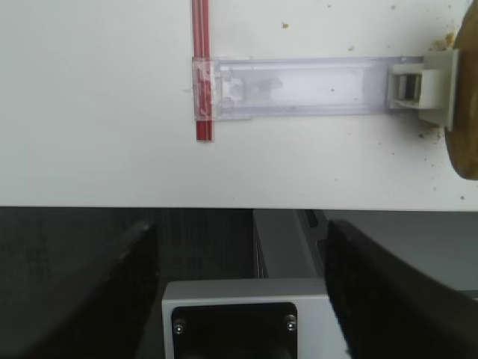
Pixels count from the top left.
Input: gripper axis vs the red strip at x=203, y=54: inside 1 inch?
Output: No.
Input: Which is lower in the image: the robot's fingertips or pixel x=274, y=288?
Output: Pixel x=274, y=288.
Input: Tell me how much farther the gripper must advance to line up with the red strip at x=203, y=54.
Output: 5.4 inches.
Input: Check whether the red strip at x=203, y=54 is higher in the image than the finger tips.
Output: Yes.
